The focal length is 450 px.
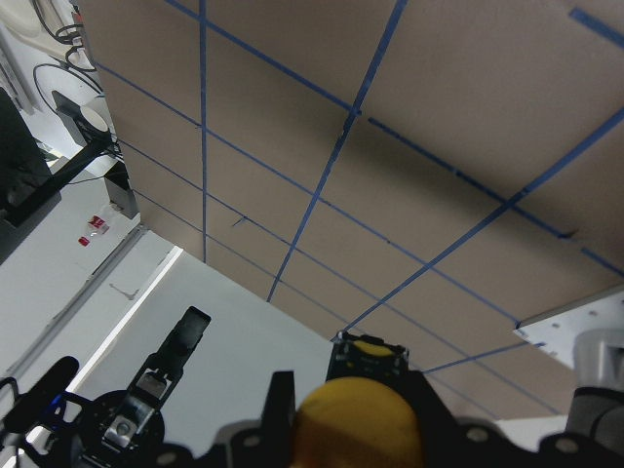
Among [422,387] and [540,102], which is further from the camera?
[540,102]

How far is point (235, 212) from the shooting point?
41.29 inches

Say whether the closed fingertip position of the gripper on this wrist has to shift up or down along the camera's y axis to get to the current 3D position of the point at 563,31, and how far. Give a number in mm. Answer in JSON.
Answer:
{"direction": "up", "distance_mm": 239}

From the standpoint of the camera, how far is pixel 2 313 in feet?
7.53

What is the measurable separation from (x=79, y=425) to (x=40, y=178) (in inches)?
42.08

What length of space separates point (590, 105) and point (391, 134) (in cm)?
23.6

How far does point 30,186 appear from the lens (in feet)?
4.00

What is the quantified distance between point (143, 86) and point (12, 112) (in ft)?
1.45

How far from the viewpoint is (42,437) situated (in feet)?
1.27

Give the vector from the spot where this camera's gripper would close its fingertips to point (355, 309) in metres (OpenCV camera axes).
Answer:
(0.093, 0.134, 0.993)

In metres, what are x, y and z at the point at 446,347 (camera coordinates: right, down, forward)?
(0.308, 0.265, 1.060)

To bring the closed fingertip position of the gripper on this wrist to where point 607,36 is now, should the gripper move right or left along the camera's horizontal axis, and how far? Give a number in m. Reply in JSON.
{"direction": "right", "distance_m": 0.242}

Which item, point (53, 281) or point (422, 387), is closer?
point (422, 387)

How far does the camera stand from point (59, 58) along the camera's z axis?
1.06 m

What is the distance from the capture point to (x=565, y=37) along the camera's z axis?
1.333 feet

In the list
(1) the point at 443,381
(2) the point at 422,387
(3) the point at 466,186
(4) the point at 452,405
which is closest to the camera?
(2) the point at 422,387

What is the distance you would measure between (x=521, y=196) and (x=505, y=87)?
0.537ft

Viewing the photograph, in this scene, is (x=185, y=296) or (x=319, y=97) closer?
(x=319, y=97)

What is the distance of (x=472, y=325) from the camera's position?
911 millimetres

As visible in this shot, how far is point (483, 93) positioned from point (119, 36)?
0.58 meters

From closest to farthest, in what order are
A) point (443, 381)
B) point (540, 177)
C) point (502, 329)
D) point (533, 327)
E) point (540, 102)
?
point (540, 102) < point (540, 177) < point (533, 327) < point (502, 329) < point (443, 381)

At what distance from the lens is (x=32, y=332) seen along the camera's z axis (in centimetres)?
228.6

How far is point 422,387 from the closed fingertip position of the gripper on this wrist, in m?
0.03

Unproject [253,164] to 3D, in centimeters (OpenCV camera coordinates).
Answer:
(-11.1, -13.0, 84.2)

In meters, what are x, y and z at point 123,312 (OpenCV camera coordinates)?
(-1.024, 0.421, 2.436)

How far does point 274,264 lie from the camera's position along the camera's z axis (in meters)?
1.19

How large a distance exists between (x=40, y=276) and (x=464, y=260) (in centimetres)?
237.8
